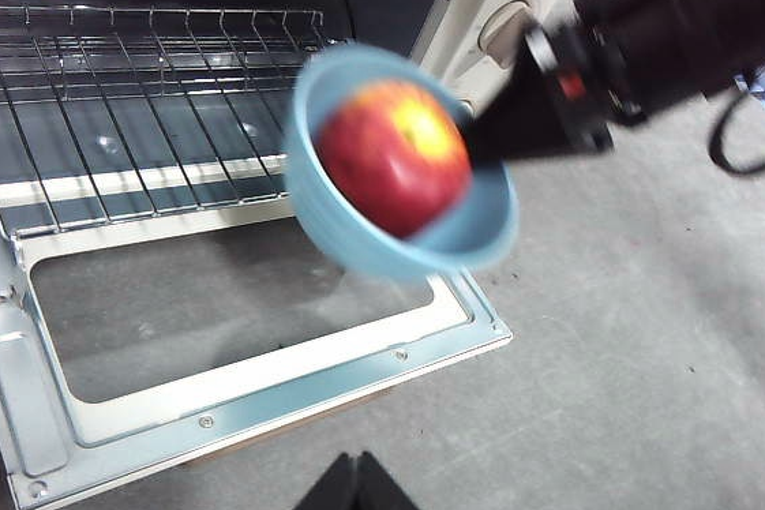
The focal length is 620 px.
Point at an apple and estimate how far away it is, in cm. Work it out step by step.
Pixel: (390, 147)
Edge pixels: (349, 99), (444, 211)
Span in the image = sqrt((444 - 349)^2 + (211 - 99)^2) = 147 px
Actual span ≈ 7.2 cm
Depth = focal length * actual span / span in the image = 620 * 7.2 / 147 = 30.4 cm
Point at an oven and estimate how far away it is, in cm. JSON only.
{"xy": [157, 318], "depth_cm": 37.3}
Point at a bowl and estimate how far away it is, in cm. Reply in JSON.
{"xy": [472, 236], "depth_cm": 32.4}
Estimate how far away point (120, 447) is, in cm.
28.1
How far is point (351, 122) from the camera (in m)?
0.295
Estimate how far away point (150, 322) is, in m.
0.371
